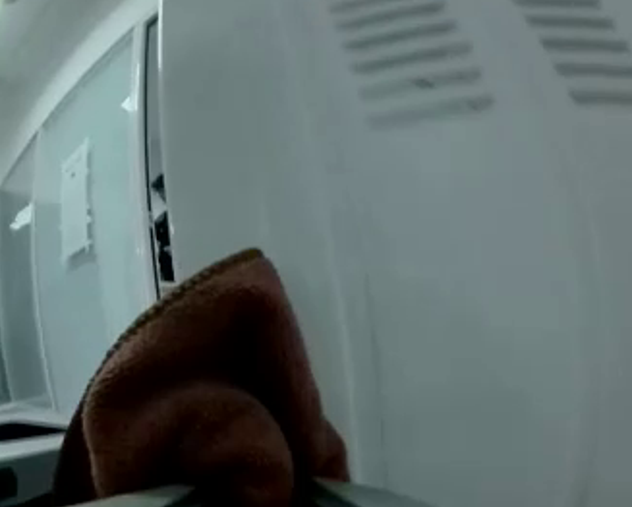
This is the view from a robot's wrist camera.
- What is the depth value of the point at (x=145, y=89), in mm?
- It's roughly 1365 millimeters from the lens.
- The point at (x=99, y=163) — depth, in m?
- Depth: 1.379 meters.
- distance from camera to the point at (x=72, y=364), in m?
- It's roughly 1.322 meters from the lens.
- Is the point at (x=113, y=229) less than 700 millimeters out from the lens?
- No.
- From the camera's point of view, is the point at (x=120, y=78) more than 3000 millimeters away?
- No.
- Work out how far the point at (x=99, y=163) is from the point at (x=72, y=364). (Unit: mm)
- Somewhere around 1215 millimeters.
